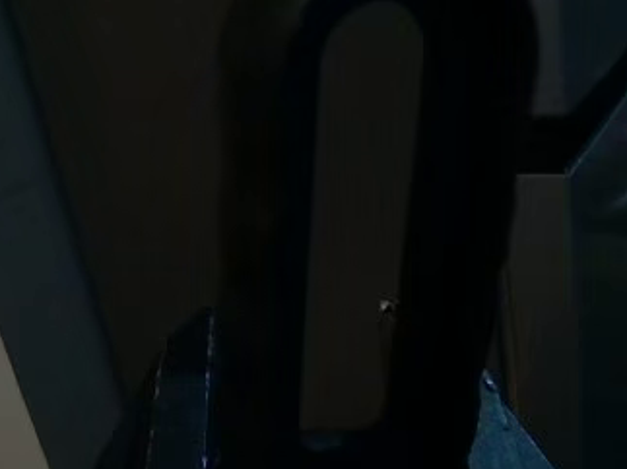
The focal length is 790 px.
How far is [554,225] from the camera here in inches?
22.92

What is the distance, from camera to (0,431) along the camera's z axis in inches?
33.70

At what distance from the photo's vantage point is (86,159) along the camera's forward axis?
2.580ft

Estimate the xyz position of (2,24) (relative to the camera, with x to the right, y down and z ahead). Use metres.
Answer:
(-0.304, -0.206, 0.753)

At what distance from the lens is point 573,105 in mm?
588

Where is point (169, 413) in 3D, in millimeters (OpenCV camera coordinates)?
(-14, 18, 78)

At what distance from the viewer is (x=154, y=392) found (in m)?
0.080

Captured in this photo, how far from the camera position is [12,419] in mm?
834

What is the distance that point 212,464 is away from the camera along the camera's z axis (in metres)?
0.072

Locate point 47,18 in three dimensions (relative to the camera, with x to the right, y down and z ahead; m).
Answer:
(-0.253, -0.206, 0.735)

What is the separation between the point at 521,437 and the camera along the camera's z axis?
0.269 feet

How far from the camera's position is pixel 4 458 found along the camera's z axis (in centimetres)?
88.2
